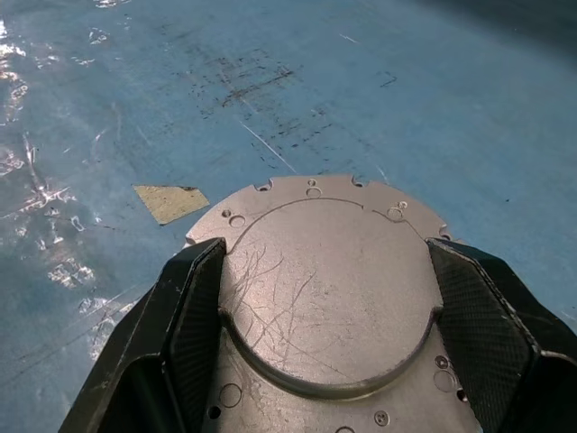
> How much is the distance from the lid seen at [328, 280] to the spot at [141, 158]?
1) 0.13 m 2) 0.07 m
1
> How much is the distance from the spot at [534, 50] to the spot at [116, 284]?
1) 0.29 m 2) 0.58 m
1
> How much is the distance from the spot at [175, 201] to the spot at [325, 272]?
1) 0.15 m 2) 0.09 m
2
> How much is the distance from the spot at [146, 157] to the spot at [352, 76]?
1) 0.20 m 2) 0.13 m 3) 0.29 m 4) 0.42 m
2
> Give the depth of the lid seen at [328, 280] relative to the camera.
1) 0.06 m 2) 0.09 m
2
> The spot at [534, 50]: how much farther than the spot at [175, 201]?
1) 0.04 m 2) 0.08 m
2
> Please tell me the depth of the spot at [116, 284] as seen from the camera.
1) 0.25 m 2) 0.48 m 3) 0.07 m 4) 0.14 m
4
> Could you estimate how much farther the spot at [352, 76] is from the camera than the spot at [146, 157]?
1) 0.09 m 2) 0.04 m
2
